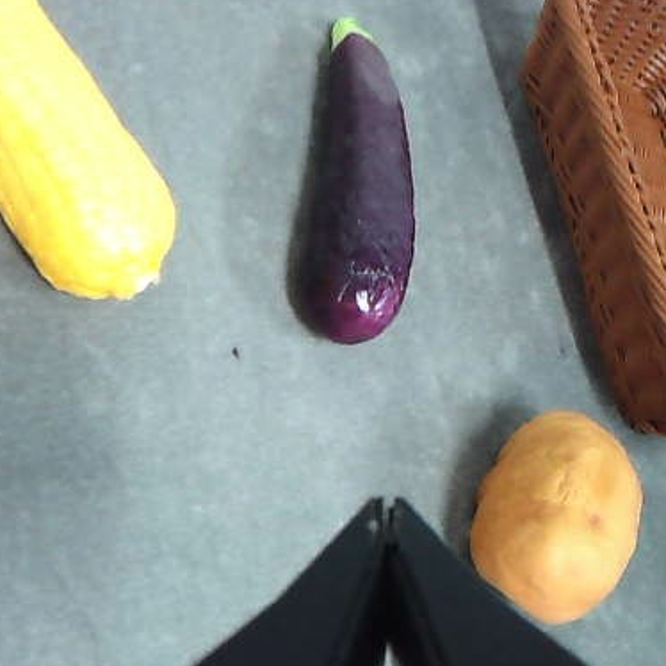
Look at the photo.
What's the approach-axis offset to the yellow vegetable @ x=77, y=191 from the fingertips? Reply in plain English. Counting only the direction the gripper points, the yellow vegetable @ x=77, y=191 is ahead of the jaw tips by 11.6 centimeters.
Alignment to the yellow vegetable @ x=77, y=191, two components please: lateral and vertical. Reply in plain English. To point right at the yellow vegetable @ x=77, y=191, I need to shift 8.7 centimeters to the left and 3.7 centimeters up.
How far does the eggplant sit to either side of the jaws? Reply in plain English. The arm's lateral step to align the jaws with the eggplant is 0.9 centimeters to the left.
